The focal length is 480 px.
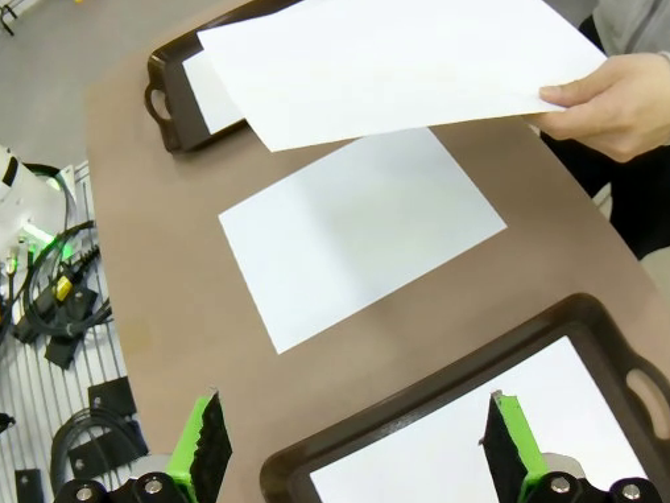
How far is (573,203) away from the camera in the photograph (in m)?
0.448

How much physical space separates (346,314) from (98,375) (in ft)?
1.172

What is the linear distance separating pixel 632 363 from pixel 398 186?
0.295m

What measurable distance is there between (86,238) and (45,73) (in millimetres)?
2303

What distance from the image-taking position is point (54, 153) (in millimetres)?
1891

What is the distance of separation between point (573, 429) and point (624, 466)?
6.0cm

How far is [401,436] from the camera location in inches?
15.75

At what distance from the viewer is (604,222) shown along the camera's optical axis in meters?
0.431

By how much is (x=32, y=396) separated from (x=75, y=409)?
11.6cm

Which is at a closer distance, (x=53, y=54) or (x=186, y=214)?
(x=186, y=214)

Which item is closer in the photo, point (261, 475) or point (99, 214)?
point (261, 475)

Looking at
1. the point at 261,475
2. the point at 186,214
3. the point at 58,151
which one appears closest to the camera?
the point at 261,475

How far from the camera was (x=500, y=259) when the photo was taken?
1.460 feet

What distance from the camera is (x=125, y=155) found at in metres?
0.632

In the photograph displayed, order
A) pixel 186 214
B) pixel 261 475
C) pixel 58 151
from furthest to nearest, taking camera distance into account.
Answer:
pixel 58 151 > pixel 186 214 > pixel 261 475

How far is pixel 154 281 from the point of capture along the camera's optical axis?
0.534m

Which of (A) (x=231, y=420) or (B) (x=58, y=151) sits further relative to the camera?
(B) (x=58, y=151)

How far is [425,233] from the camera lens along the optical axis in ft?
1.563

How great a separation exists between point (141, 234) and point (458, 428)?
16.86 inches

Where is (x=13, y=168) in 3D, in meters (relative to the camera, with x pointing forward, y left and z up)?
(0.613, 0.489, 0.130)

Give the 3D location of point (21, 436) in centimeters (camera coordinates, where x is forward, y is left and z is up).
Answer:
(58.1, 47.6, -27.5)

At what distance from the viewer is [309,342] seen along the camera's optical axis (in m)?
0.462

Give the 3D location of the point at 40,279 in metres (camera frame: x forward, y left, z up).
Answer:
(0.677, 0.476, -0.042)
